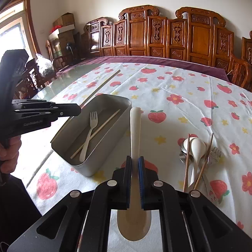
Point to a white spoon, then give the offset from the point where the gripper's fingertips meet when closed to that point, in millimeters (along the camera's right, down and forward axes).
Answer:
(135, 132), offset (-2, -36, -18)

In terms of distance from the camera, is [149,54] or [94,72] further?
[149,54]

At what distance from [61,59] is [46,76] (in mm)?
341

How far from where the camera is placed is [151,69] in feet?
1.814

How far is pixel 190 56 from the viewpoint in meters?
0.908

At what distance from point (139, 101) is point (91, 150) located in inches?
8.28

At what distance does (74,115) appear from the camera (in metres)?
0.188

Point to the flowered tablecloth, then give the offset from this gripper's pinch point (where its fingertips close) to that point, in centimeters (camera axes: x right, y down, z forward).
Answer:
(174,116), offset (12.0, -6.9, 17.8)

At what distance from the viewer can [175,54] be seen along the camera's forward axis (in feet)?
3.242

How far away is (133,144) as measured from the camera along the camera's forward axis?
112 millimetres

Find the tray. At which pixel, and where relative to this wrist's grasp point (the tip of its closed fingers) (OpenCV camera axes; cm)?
(96,166), offset (-7.0, 3.8, 9.6)

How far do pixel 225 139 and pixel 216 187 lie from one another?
132mm

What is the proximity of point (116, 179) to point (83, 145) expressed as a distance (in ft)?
0.715

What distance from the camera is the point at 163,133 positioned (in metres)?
0.271

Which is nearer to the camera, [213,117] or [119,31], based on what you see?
[213,117]

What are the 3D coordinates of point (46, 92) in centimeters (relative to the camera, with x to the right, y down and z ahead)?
(-53.1, -22.2, 64.1)

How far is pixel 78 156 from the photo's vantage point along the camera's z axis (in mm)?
262

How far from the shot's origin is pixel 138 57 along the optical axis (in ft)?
3.745

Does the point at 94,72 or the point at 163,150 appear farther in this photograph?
the point at 94,72

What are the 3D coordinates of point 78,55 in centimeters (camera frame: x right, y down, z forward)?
(-79.3, -115.5, 161.8)
